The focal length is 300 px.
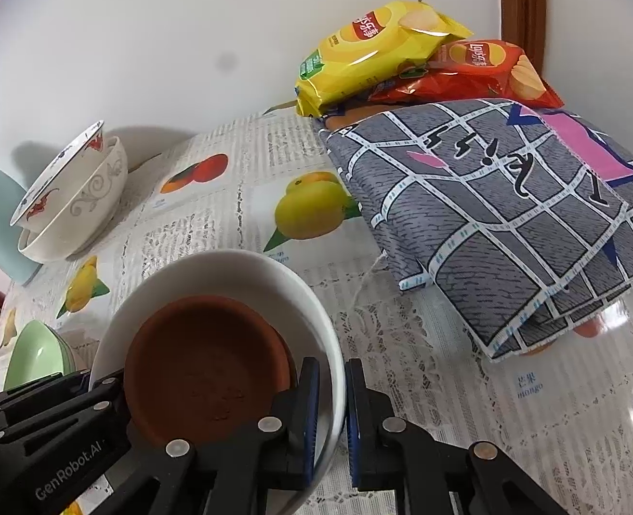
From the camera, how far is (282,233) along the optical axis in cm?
21.1

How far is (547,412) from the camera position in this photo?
10.0 centimetres

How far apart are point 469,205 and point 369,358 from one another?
0.093 m

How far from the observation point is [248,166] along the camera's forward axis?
0.278 m

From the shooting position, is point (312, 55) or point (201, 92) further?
point (201, 92)

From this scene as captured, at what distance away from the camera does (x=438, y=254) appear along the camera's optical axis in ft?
0.384

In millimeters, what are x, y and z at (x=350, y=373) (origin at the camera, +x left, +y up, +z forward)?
(-12, -40, 97)

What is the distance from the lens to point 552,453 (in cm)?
8.6

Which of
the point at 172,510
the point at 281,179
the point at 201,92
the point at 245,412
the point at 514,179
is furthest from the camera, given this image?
the point at 201,92

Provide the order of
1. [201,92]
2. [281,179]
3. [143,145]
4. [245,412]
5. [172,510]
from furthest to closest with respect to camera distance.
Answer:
[143,145] → [201,92] → [281,179] → [245,412] → [172,510]

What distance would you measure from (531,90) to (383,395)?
29.4 cm

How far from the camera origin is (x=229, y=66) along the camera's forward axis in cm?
32.5

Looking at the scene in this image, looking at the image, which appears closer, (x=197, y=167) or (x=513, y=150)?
(x=513, y=150)

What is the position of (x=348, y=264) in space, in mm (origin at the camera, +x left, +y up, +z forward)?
(-20, -4, 181)

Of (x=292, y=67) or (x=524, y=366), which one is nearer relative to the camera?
(x=524, y=366)

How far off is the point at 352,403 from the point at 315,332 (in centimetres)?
3.2

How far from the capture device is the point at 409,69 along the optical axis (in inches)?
9.06

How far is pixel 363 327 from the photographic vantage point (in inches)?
6.03

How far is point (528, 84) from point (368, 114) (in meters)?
0.168

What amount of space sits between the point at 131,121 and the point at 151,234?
23.4cm

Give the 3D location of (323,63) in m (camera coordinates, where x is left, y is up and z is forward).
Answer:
(-0.004, 0.192, 0.247)

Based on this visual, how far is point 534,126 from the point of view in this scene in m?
0.165

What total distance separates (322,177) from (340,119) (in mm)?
90
